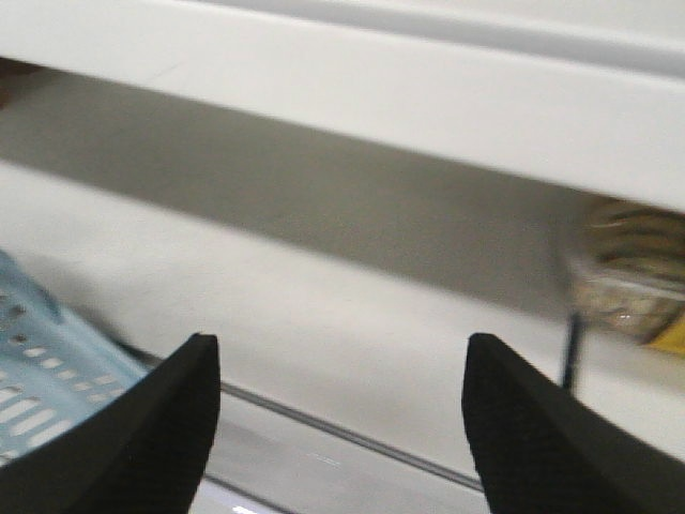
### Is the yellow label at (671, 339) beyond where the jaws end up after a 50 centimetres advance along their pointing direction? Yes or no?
No.

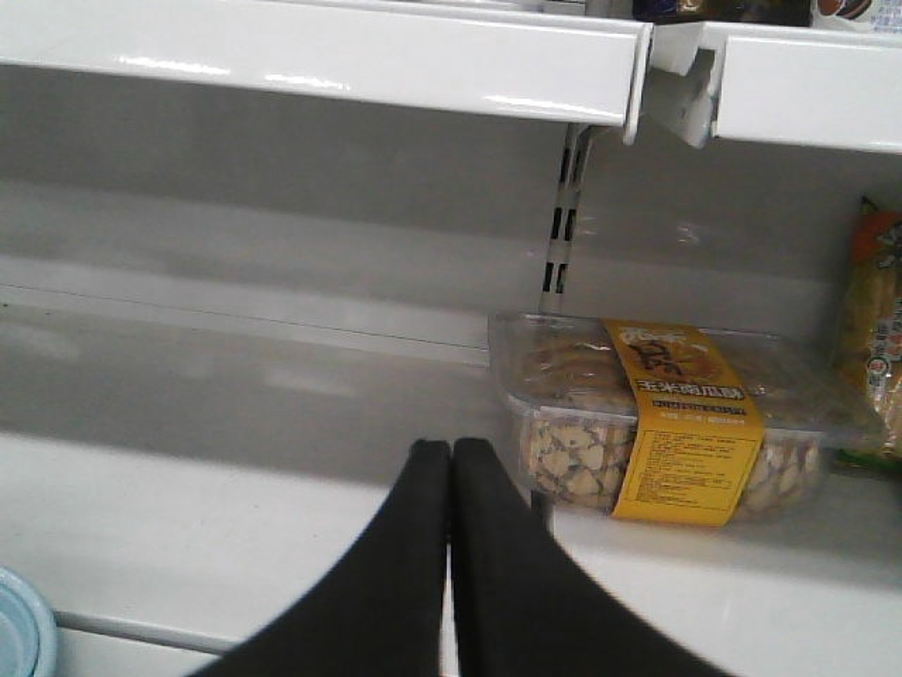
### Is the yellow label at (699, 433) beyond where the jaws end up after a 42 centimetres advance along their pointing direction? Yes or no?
No.

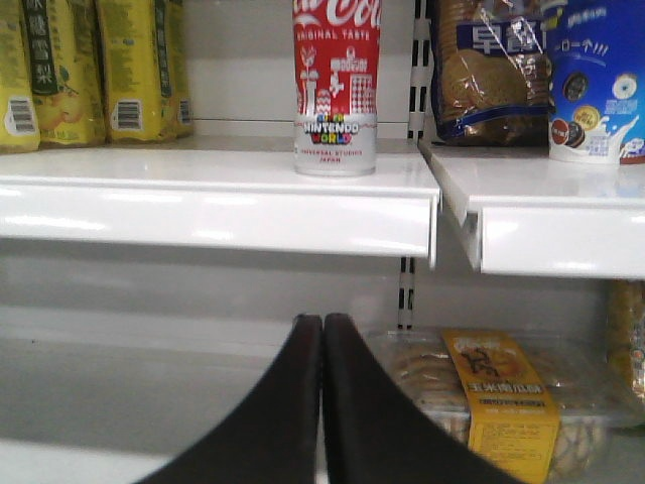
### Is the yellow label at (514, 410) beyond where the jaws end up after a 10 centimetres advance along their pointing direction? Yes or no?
Yes.

